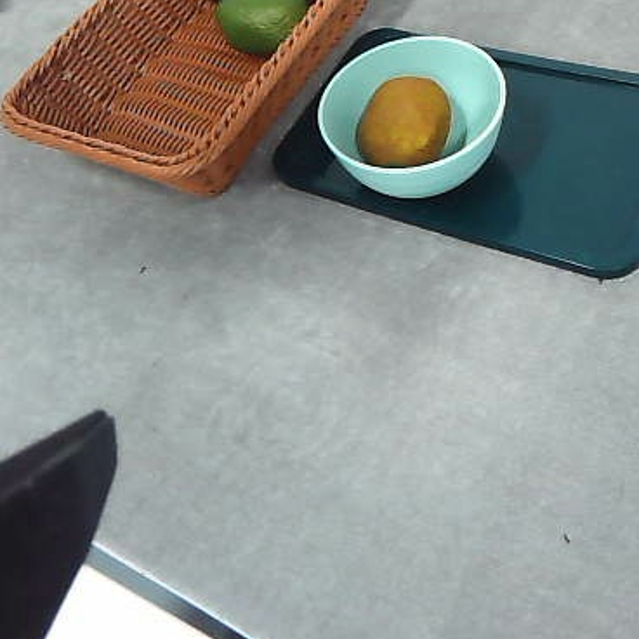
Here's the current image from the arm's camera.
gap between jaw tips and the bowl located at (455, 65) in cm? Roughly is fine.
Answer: 42 centimetres in a straight line.
